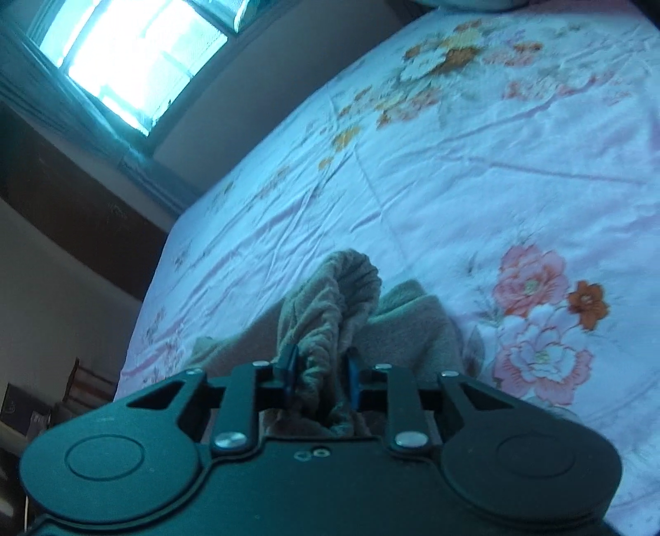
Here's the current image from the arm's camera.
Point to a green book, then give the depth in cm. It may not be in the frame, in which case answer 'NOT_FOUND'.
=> NOT_FOUND
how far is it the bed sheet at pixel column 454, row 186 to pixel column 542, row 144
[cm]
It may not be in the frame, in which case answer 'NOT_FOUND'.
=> 10.5 cm.
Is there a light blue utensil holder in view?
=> No.
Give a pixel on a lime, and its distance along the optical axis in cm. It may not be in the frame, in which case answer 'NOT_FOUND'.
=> NOT_FOUND
